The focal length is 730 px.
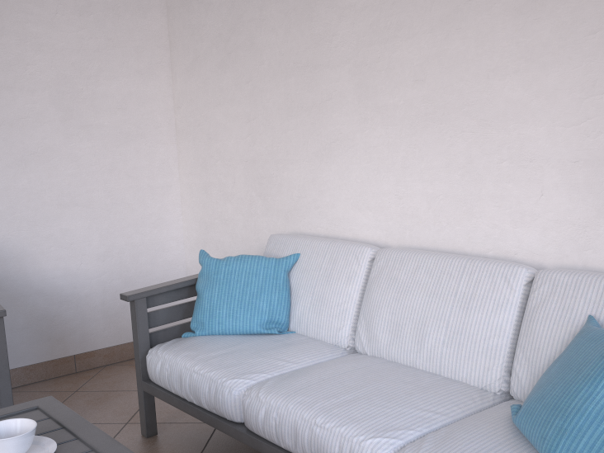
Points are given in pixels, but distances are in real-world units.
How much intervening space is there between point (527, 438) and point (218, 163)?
2429mm

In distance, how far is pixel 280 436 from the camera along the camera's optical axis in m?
2.17

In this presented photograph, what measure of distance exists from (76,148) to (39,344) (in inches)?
39.9

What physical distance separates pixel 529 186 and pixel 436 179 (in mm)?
393

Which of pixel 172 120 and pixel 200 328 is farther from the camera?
pixel 172 120

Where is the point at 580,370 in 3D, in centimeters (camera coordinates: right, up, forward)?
(65, -33, 167)

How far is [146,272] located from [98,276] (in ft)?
0.90

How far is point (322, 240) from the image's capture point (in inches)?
115

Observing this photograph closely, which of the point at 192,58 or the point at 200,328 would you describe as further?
the point at 192,58

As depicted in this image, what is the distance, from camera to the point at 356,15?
2.88 metres

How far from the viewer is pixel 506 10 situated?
2.35 meters

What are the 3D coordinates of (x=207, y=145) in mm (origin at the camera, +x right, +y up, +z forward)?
(-494, 422, 3856)

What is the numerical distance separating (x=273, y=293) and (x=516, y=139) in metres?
1.10

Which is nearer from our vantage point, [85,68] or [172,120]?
[85,68]

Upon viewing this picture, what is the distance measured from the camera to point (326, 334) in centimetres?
274

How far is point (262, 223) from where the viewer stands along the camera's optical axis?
3542 millimetres

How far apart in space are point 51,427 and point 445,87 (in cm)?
168

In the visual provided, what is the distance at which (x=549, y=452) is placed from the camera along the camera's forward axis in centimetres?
161

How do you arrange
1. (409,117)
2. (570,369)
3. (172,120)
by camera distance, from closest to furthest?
1. (570,369)
2. (409,117)
3. (172,120)

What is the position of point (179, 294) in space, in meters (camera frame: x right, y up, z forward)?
(-0.51, -0.28, 3.02)

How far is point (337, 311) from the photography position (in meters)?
2.72

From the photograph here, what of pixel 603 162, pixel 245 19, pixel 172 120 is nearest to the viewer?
pixel 603 162

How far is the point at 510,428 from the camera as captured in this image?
6.05 ft
